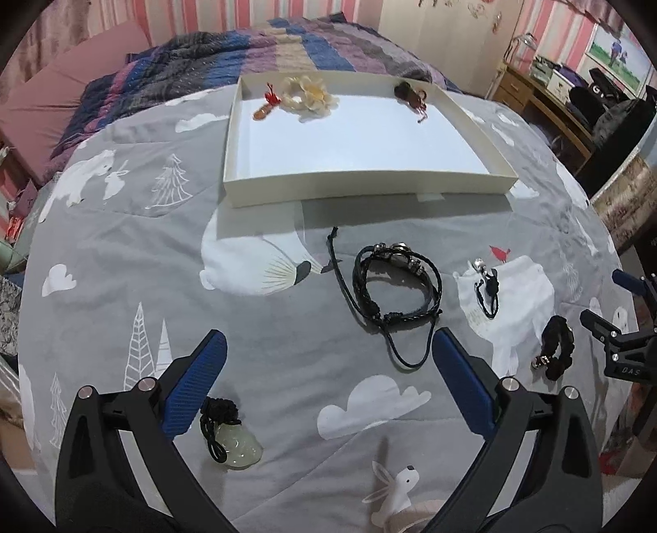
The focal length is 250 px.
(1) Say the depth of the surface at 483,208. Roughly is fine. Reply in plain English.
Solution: I'd estimate 246 millimetres.
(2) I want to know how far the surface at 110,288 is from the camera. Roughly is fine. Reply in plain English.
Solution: Looks like 161 millimetres.
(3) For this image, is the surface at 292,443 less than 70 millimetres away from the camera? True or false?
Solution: False
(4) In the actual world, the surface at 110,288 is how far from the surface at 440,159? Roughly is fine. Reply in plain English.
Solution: 381 millimetres
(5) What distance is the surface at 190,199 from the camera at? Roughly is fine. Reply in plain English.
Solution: The depth is 211 millimetres.
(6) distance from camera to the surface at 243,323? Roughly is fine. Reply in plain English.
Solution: 167 millimetres from the camera.
